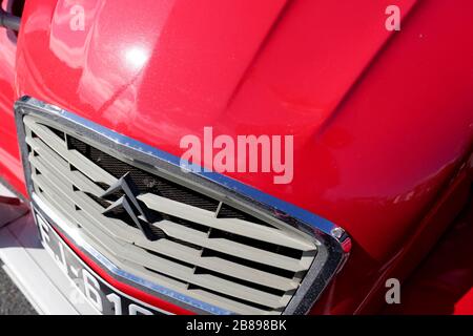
The estimated depth of the chrome grille from the camera is 4.1 feet.
The chrome grille surround has a depth from the camera of 3.8 feet.
The range from the camera to the chrome emblem is 4.0 feet.
The distance separating the license plate at column 87, row 277 and the chrome grille at column 187, row 225 is roughly 0.9 feet.
From where the picture was taken, the license plate at column 87, row 277 is about 4.6 feet away.
In camera coordinates, pixel column 151, row 21 has a depth of 4.0 feet.
Looking through the camera, pixel column 62, row 35 is about 4.2 feet away.
